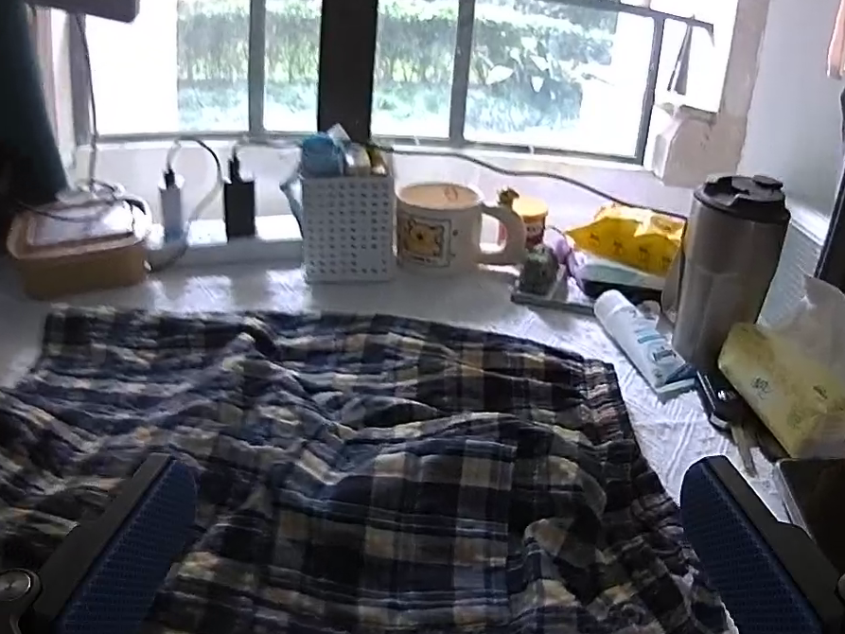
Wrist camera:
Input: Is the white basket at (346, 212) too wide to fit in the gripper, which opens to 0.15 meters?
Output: No
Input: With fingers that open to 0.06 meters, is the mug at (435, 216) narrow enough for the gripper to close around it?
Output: No
